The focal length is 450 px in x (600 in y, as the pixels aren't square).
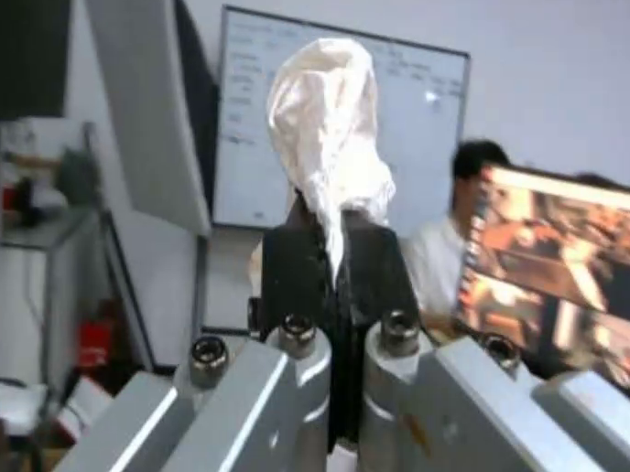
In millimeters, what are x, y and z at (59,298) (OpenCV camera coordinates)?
(-1135, 210, 1905)

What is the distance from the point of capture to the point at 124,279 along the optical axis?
2.716 m

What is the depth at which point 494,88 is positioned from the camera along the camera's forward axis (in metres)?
3.042

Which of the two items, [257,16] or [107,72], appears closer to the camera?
[107,72]

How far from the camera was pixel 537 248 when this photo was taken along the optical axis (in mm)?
1187

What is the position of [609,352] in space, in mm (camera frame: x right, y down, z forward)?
(672, 200, 1077)

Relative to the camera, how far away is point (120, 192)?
8.894 feet

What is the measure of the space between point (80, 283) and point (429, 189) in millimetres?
2236

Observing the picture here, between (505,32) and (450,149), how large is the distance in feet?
2.189

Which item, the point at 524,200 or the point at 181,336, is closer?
the point at 524,200

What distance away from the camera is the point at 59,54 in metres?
1.290

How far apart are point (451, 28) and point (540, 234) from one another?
6.685 feet

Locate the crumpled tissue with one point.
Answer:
[328,121]

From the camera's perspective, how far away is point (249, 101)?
2.666 meters

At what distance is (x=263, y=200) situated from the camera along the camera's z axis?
9.088 ft

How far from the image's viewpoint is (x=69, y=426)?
61.87 inches

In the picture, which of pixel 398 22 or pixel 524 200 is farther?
pixel 398 22

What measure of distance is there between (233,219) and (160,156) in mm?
1107
